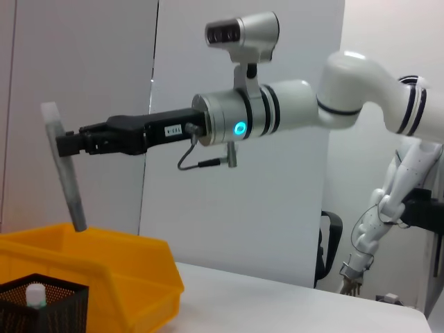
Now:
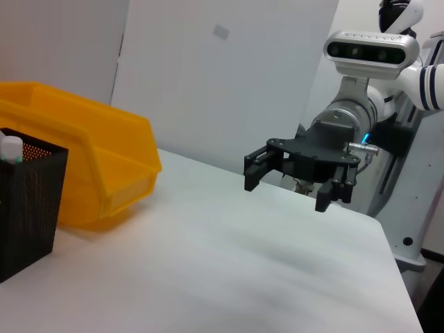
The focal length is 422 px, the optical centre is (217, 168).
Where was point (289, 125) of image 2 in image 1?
[310, 224]
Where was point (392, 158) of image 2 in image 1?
[437, 237]
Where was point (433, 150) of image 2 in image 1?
out of view
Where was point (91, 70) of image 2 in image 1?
[117, 201]
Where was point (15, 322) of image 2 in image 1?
out of view
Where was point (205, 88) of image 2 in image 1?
[223, 200]
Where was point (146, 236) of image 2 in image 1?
out of view
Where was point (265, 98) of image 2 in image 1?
[282, 201]
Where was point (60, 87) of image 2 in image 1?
[89, 222]
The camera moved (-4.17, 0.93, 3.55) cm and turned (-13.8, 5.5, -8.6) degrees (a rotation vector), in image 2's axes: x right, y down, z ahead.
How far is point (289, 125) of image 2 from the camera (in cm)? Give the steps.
In image 1: (310, 224)
Lens distortion: small
With the camera's turn undone = (310, 224) rotated by (13.8, -5.5, 8.6) degrees = (266, 132)
Parallax in x = 266 - 289 = -23 px
Pixels from centre = 266 - 217 = 49 px
Depth = (focal length * move right - pixels from centre * move ahead) / parallax = (422 * (-4.17) - 49 * 3.55) / (-23) = (-1759.74 - 173.95) / (-23) = -1933.69 / (-23) = 84.1 cm
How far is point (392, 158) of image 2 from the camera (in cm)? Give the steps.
In image 1: (437, 237)
Lens distortion: small
With the camera's turn undone = (437, 237) rotated by (13.8, -5.5, 8.6) degrees = (380, 162)
Parallax in x = 380 - 392 = -12 px
Pixels from centre = 380 - 217 = 163 px
Depth = (focal length * move right - pixels from centre * move ahead) / parallax = (422 * (-4.17) - 163 * 3.55) / (-12) = (-1759.74 - 578.65) / (-12) = -2338.39 / (-12) = 194.9 cm
